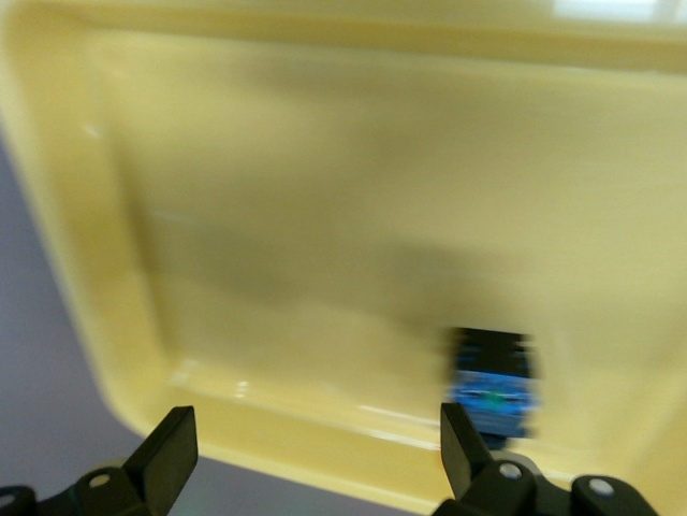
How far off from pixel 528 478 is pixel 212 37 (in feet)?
0.59

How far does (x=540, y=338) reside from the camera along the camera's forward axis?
196 millimetres

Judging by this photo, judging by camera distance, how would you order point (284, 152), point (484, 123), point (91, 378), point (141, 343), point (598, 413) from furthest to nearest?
point (91, 378) → point (141, 343) → point (598, 413) → point (284, 152) → point (484, 123)

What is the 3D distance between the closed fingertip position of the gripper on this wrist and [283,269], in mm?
75

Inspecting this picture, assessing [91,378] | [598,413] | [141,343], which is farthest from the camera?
[91,378]

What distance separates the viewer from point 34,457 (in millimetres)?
400

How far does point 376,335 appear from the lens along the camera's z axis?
21.8 cm

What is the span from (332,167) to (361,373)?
12.1 cm

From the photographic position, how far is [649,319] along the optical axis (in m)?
0.18

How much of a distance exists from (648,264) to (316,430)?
20.2 cm

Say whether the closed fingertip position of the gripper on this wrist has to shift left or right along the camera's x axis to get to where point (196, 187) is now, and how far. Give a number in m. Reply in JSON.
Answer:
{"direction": "left", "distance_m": 0.060}

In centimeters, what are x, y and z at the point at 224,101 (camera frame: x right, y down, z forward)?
(-5.0, -6.6, 17.2)

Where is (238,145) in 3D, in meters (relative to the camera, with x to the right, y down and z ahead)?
(-0.047, -0.050, 0.181)

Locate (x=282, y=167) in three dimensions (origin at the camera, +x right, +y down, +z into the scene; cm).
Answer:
(-2.8, -4.0, 18.1)

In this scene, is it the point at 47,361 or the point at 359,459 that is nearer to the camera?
the point at 359,459

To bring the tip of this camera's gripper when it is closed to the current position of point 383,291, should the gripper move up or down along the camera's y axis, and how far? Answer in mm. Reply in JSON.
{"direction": "up", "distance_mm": 44}

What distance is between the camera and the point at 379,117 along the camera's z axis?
161 millimetres

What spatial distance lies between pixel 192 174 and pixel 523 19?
0.483 feet

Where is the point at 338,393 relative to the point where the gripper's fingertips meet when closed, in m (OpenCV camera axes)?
(0.006, 0.021, 0.085)

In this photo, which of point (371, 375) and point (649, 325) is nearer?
point (649, 325)

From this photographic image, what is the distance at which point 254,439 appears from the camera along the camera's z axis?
0.859 ft

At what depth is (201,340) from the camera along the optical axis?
25.4cm

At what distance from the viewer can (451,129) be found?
0.514 feet

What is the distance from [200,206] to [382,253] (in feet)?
0.30

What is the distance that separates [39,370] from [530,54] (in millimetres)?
379

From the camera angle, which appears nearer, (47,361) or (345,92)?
(345,92)

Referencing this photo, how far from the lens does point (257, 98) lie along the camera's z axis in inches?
6.62
